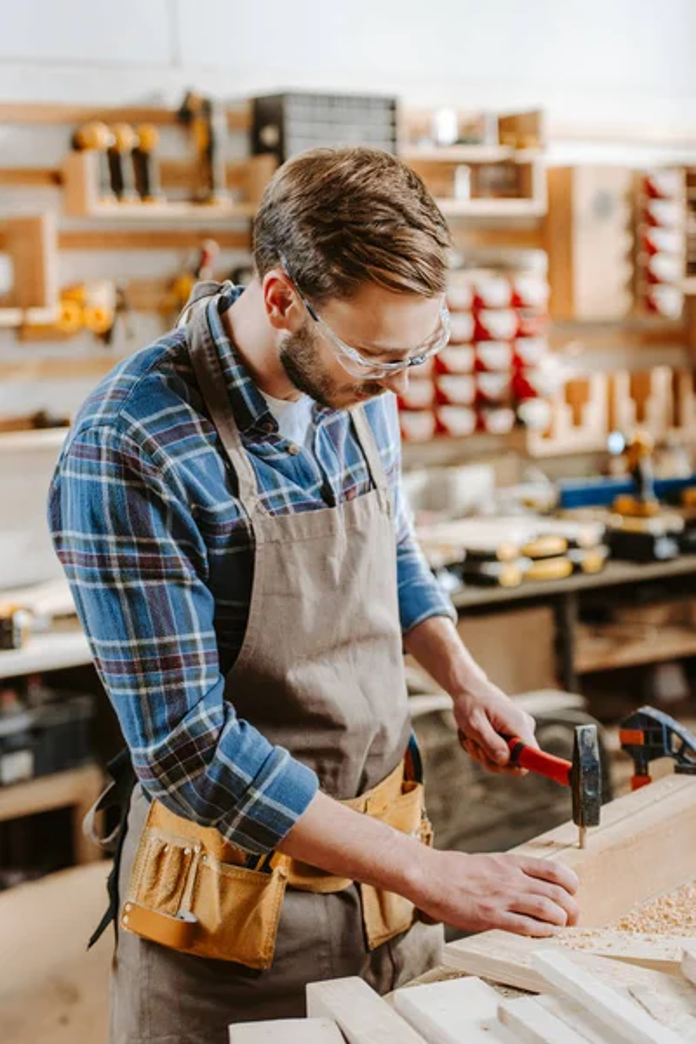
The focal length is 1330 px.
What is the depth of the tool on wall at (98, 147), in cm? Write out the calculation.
Edges: (99, 121), (99, 198)
Actual size ≈ 23.6 cm
Size in pixels = 198 - 121 = 77 px
Distance = focal length * actual size / size in pixels = 1330 * 23.6 / 77 = 407.6 cm
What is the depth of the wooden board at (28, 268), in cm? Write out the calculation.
Edges: (26, 215), (33, 310)
Actual size ≈ 28.6 cm
Size in pixels = sqrt((33 - 26)^2 + (310 - 215)^2) = 95 px
Distance = focal length * actual size / size in pixels = 1330 * 28.6 / 95 = 400.4 cm
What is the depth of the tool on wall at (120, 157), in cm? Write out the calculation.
Edges: (121, 123), (123, 200)
Actual size ≈ 24.2 cm
Size in pixels = sqrt((123 - 121)^2 + (200 - 123)^2) = 77 px
Distance = focal length * actual size / size in pixels = 1330 * 24.2 / 77 = 418.0 cm
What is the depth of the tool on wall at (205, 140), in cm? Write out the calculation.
Edges: (196, 91), (218, 202)
Actual size ≈ 36.1 cm
Size in pixels = sqrt((218 - 196)^2 + (202 - 91)^2) = 113 px
Distance = focal length * actual size / size in pixels = 1330 * 36.1 / 113 = 424.9 cm
